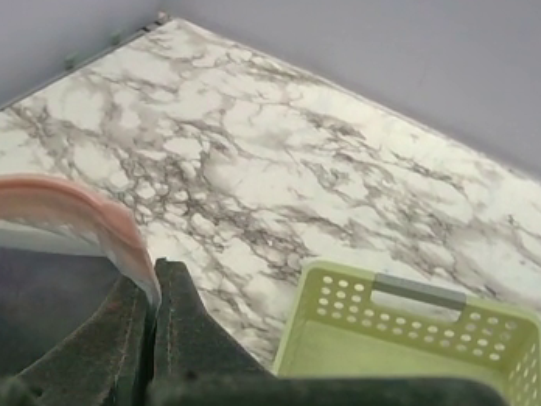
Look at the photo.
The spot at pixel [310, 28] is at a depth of 93.2 cm.
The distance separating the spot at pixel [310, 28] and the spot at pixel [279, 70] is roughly 8.0 cm.
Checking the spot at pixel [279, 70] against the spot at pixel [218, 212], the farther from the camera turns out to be the spot at pixel [279, 70].
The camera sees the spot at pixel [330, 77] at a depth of 95.6 cm.
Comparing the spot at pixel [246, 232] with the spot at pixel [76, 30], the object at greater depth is the spot at pixel [76, 30].
